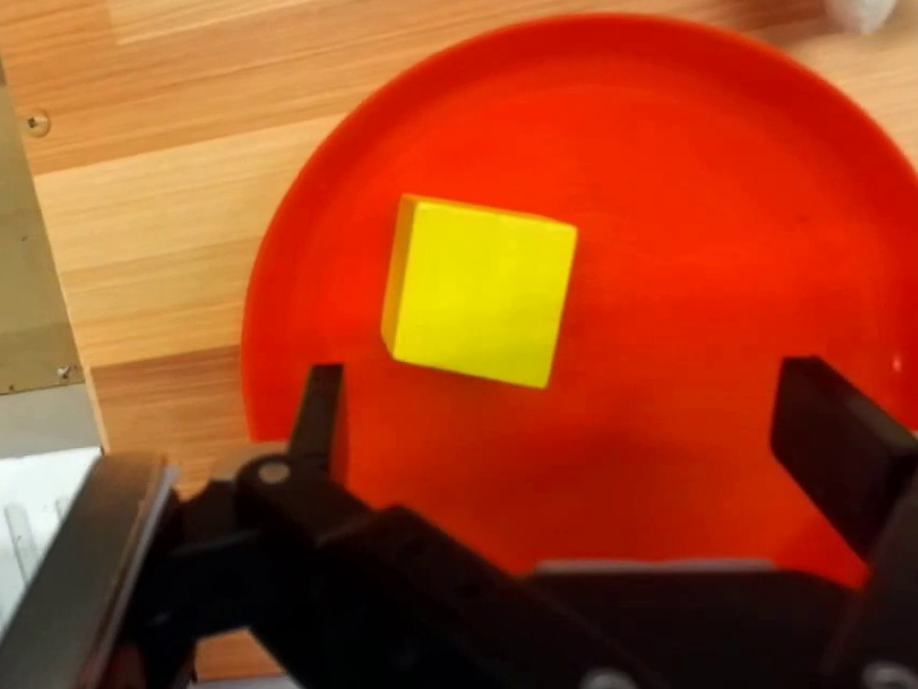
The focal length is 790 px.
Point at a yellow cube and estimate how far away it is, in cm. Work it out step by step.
Position in the image: (485, 291)
Edges: (460, 374), (491, 207)
Span in pixels = sqrt((491 - 460)**2 + (374 - 207)**2) = 170 px
Real span ~ 4.1 cm
Depth = focal length * real span / span in pixels = 790 * 4.1 / 170 = 19.1 cm
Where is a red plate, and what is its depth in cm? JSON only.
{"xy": [709, 236], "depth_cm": 21.4}
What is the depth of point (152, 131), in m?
0.232
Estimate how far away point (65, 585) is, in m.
0.090
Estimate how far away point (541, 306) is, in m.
0.187
